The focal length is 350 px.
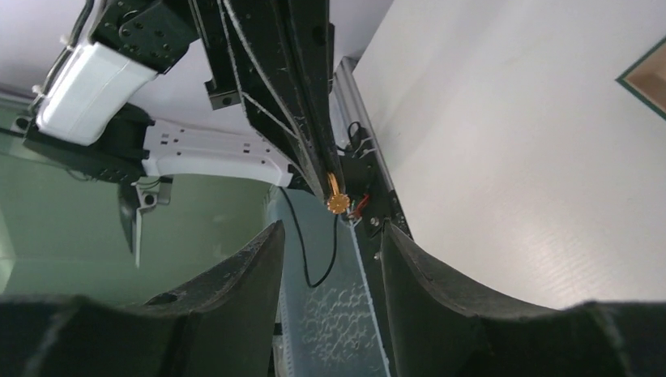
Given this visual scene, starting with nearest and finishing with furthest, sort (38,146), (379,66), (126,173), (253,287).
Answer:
1. (253,287)
2. (38,146)
3. (126,173)
4. (379,66)

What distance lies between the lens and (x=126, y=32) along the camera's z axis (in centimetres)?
25.5

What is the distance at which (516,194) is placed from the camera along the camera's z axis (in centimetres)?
35.1

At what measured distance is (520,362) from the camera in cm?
4.5

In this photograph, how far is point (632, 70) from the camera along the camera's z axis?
260mm

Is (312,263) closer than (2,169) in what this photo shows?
Yes

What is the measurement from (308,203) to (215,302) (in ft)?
2.409

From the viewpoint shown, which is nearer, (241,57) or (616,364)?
(616,364)

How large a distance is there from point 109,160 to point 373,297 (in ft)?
1.316

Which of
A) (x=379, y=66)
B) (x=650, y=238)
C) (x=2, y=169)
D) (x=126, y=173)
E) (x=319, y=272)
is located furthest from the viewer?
(x=2, y=169)

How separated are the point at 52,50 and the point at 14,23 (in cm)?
5.7

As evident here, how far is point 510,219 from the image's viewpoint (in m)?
0.353

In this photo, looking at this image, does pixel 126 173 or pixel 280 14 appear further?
pixel 126 173

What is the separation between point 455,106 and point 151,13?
1.145 feet

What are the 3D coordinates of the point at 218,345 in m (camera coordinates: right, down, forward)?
(-0.021, 0.029, 0.064)

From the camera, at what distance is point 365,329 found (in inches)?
21.31

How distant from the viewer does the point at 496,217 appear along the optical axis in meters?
0.369

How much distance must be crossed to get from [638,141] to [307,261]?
2.002ft

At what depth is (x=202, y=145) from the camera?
1.536 feet

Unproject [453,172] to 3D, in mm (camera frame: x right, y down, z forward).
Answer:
(149, -20, 431)

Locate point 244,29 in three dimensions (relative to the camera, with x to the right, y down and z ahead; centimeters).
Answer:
(-3.9, -7.1, 15.5)

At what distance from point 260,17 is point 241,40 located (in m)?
0.024

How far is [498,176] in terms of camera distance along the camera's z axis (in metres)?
0.373
